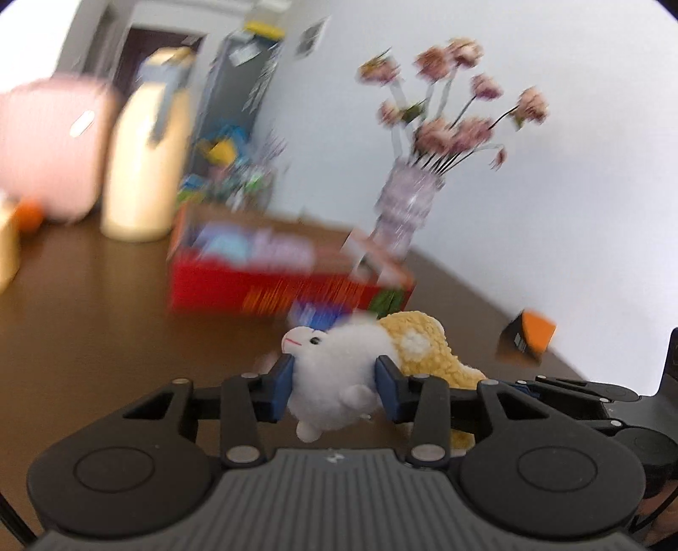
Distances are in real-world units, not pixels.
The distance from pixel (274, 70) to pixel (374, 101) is 1919 mm.
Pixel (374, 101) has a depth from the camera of 1247 mm.
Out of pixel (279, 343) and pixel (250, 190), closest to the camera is pixel (279, 343).
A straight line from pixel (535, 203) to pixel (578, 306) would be 276 mm long.
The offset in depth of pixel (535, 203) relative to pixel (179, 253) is 362 mm.
